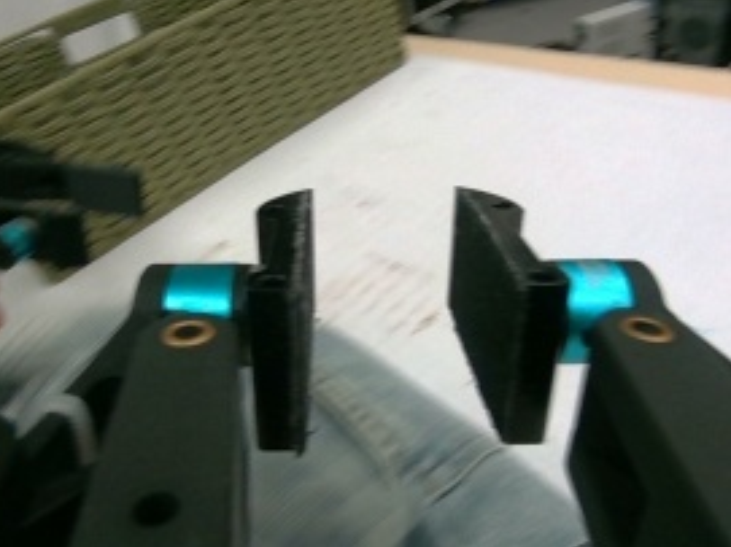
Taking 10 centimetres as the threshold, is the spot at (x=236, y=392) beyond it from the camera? Nope
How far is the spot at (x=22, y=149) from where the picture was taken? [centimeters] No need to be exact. 27 centimetres
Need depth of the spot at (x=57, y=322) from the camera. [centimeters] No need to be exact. 37 centimetres
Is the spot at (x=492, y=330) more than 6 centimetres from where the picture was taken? Yep
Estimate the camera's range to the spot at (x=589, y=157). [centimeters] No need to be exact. 38 centimetres
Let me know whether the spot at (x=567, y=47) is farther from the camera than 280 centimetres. Nope
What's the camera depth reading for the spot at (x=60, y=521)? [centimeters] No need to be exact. 6 centimetres
